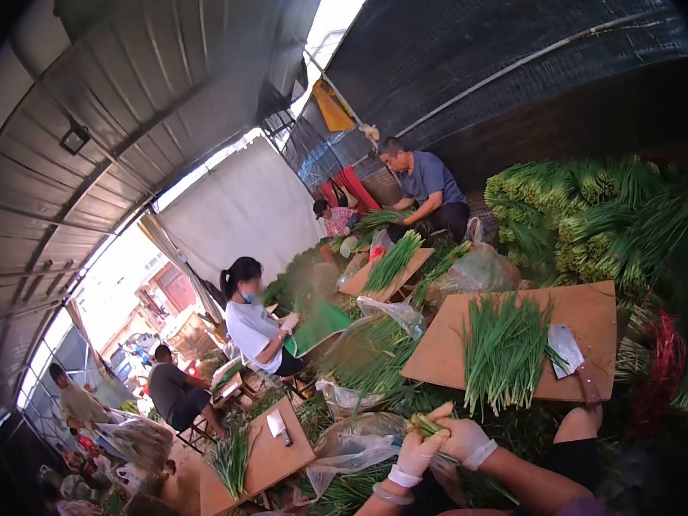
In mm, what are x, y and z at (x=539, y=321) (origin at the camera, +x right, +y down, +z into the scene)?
(557, 187, 588)

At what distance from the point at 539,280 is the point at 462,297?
608 mm

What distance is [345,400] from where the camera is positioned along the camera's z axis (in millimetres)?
899

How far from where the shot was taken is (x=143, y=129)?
6.187 ft

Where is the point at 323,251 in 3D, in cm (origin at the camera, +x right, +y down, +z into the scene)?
(-24.8, -7.7, 327.4)

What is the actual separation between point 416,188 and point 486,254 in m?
0.72

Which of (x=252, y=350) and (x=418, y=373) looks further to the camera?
(x=252, y=350)

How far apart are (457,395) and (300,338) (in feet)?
3.02

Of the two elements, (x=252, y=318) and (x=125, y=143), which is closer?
(x=252, y=318)

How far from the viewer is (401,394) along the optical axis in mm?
903

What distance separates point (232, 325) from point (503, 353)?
1220mm

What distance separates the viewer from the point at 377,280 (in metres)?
1.46

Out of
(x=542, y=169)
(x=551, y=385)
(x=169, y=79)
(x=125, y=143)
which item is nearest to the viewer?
(x=551, y=385)

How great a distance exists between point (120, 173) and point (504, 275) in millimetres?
3661

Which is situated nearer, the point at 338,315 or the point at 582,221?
the point at 582,221

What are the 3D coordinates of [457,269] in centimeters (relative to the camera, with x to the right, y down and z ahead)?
(57.2, 6.1, 124.8)

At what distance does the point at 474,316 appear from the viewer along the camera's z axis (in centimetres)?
80.3

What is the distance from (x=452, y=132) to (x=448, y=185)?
373 mm

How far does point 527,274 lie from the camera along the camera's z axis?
1188mm

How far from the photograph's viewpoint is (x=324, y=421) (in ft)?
3.96

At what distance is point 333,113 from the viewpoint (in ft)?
6.96

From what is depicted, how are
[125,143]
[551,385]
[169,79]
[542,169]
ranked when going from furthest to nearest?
[125,143] > [169,79] > [542,169] > [551,385]

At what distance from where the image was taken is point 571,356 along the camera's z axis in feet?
1.41
